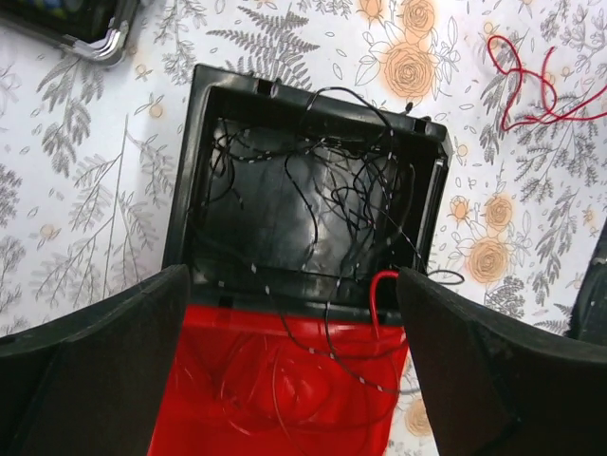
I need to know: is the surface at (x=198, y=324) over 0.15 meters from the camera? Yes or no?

Yes.

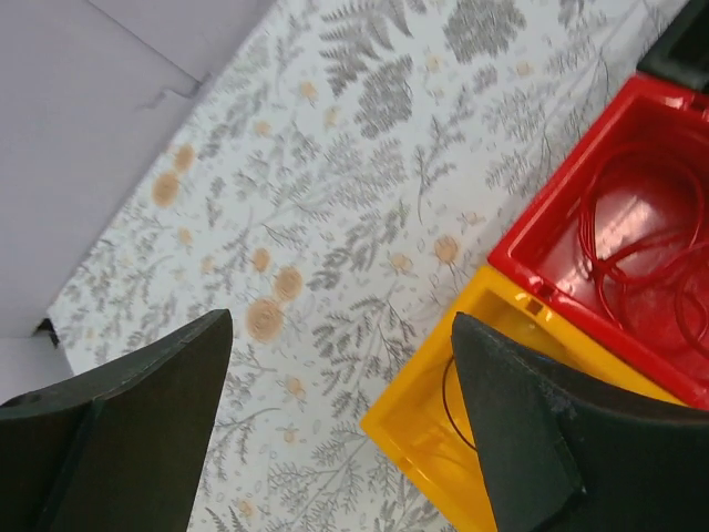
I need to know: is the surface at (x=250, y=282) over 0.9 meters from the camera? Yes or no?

No.

